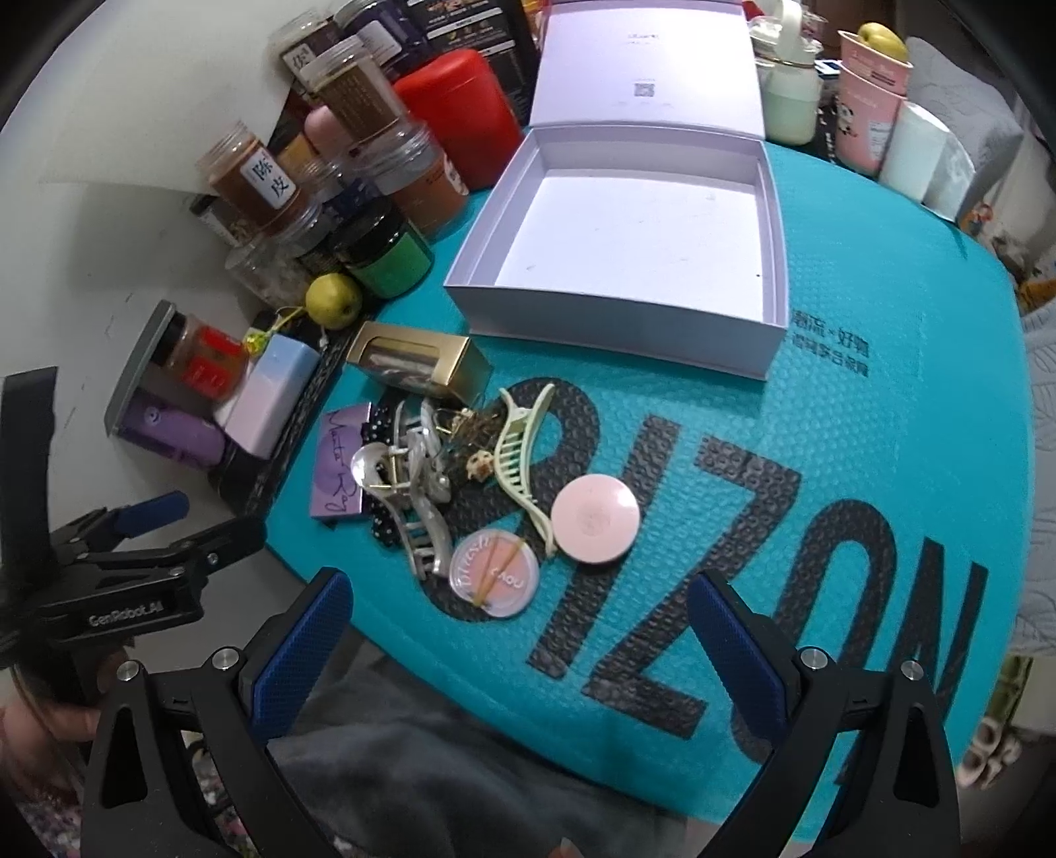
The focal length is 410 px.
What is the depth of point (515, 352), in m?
0.294
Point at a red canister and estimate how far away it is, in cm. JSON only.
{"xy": [462, 113], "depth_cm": 28.6}
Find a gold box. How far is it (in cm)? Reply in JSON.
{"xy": [423, 360], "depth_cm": 26.2}
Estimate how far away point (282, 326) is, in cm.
37.3
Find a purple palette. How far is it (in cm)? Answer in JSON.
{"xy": [340, 469], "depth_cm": 28.7}
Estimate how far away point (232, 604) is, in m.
0.466
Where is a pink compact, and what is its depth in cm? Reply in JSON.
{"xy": [594, 519], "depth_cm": 21.9}
